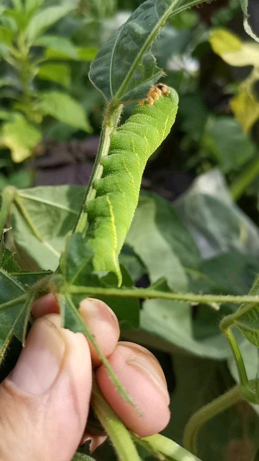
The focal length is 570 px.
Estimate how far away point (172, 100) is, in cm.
13.5
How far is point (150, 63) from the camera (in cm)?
12.1
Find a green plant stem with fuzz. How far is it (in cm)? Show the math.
Location: (98, 165)
Opposite edges: (78, 231), (115, 106)
Span in pixels = sqrt((115 - 78)^2 + (231 - 106)^2) = 130 px
Actual span: about 2.8 cm
Distance = focal length * actual span / span in pixels = 570 * 2.8 / 130 = 12.3 cm
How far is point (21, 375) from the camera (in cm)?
11.8
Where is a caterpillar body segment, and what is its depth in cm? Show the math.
Location: (126, 178)
Opposite edges: (94, 269), (160, 84)
Span in pixels = sqrt((160 - 94)^2 + (269 - 84)^2) = 196 px
Actual span: about 4.4 cm
Distance = focal length * actual span / span in pixels = 570 * 4.4 / 196 = 12.8 cm
